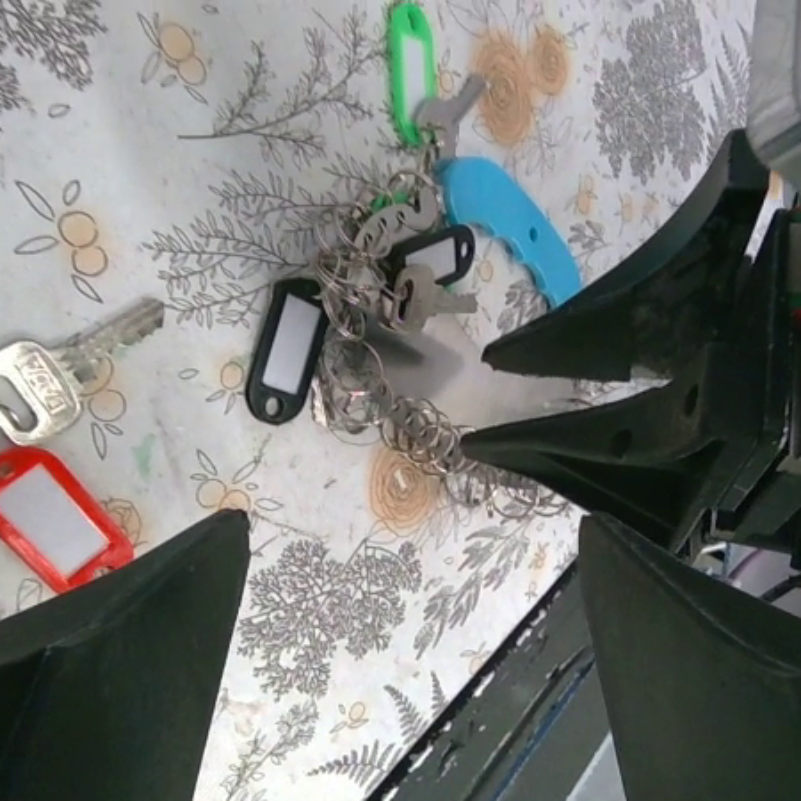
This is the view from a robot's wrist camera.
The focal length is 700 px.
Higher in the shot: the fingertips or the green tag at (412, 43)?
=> the green tag at (412, 43)
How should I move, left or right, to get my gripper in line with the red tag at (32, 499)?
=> left
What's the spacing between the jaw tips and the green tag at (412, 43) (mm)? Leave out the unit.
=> 192
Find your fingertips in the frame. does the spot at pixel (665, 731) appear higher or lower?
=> lower
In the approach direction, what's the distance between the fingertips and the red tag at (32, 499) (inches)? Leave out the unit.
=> 0.6
